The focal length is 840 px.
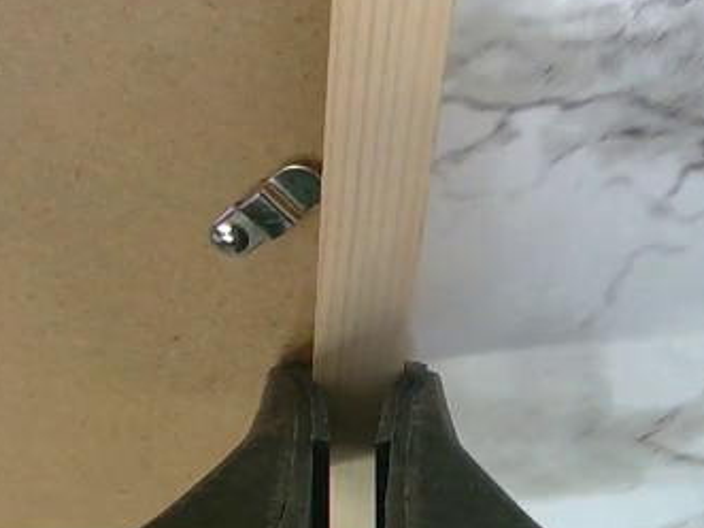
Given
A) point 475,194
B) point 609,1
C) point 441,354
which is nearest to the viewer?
point 609,1

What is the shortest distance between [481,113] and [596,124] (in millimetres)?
18

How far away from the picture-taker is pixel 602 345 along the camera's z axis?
15.3cm

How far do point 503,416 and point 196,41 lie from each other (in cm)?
9.2

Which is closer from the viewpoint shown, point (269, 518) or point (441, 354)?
point (269, 518)

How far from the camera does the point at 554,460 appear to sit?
0.172 meters

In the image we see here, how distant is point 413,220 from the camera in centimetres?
12.5

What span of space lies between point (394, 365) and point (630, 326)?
0.046 meters

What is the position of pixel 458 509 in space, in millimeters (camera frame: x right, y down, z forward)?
(11, 25, 84)

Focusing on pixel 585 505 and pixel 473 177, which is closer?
pixel 473 177

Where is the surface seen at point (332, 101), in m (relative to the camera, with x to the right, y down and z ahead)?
(-0.002, -0.023, 0.117)

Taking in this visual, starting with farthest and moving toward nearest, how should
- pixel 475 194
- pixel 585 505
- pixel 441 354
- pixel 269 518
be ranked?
pixel 585 505, pixel 441 354, pixel 475 194, pixel 269 518

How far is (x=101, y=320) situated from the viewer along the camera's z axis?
0.154 m

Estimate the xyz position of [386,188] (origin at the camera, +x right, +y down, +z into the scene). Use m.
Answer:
(0.005, -0.011, 0.123)

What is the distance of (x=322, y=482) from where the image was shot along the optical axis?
0.309ft

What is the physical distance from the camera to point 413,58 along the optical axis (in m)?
0.113

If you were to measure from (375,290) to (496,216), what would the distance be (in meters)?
0.025

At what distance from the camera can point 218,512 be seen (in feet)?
0.280

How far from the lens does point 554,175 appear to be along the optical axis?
13.4 cm

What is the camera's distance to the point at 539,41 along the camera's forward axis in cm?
12.1

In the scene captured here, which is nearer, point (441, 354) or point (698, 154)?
point (698, 154)

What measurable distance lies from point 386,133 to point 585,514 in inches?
4.25

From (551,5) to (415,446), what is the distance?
0.212 ft
